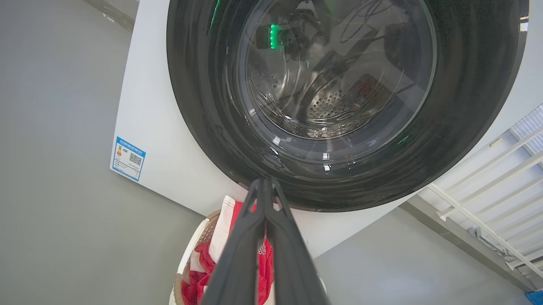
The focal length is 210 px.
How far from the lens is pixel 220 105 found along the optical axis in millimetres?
319

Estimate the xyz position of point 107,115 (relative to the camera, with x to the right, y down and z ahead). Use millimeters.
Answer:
(-447, -91, 561)

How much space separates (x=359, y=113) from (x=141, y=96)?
0.37 m

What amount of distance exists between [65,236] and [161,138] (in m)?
0.24

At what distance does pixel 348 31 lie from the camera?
28.7cm

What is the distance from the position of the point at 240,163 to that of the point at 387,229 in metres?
0.97

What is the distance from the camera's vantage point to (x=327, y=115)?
0.37 m

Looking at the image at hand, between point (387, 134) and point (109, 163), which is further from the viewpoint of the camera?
point (109, 163)

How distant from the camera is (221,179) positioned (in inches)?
17.15

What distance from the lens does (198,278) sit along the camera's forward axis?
1.246 ft

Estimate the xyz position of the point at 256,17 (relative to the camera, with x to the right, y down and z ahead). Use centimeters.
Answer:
(-1.8, -17.9, 27.9)

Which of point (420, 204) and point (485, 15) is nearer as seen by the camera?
point (485, 15)

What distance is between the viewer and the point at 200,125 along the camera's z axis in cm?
33.2

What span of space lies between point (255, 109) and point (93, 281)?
1.323 ft

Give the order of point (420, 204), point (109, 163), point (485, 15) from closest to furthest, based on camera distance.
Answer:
point (485, 15) < point (109, 163) < point (420, 204)

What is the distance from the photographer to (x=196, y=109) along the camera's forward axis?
0.32m

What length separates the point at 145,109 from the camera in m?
0.36

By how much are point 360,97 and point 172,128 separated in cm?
33.1

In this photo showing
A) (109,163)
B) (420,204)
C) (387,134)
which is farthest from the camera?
(420,204)

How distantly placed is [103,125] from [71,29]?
0.48 m

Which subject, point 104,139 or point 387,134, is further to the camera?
point 104,139

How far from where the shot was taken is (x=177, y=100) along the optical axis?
315 millimetres

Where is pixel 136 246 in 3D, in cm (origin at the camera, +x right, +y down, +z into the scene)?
(-26.6, 19.8, 40.9)
